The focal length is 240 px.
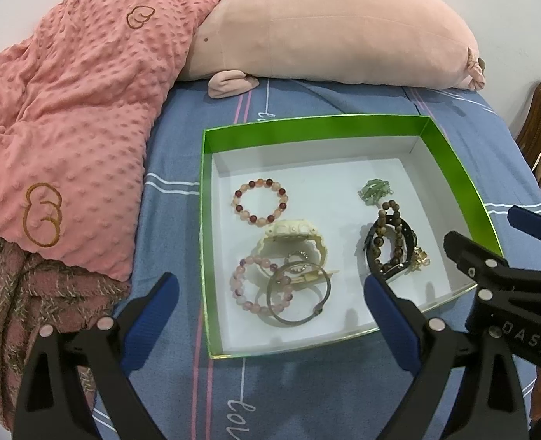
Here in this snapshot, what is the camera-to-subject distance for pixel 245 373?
0.616 ft

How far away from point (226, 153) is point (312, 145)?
0.322 feet

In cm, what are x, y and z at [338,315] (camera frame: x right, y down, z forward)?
(6.5, 9.2, 20.9)

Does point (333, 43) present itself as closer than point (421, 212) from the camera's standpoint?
No

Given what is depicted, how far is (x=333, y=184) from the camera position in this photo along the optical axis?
27.3 cm

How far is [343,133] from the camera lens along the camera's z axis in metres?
0.249

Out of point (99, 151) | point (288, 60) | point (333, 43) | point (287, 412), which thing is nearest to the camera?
point (287, 412)

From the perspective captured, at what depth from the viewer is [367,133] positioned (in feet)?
0.825

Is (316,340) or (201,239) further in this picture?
(316,340)

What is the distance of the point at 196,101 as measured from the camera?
0.360 m

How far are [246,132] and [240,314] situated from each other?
0.179 m

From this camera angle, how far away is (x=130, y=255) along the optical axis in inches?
8.81

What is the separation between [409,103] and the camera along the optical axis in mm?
354

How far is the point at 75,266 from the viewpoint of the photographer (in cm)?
18.9

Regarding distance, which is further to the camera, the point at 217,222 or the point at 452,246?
the point at 217,222

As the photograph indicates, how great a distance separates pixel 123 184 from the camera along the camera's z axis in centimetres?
22.5

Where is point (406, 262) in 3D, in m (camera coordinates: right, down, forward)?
(0.129, 0.042, 0.198)

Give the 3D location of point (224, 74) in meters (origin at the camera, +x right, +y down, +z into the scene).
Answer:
(-0.073, -0.231, 0.324)

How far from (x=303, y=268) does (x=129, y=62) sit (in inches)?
13.82

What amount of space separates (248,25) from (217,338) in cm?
42.4

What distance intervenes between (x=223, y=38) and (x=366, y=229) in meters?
0.367

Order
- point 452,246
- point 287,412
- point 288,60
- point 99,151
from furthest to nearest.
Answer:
point 288,60 > point 99,151 > point 287,412 > point 452,246

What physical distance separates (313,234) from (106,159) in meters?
0.232
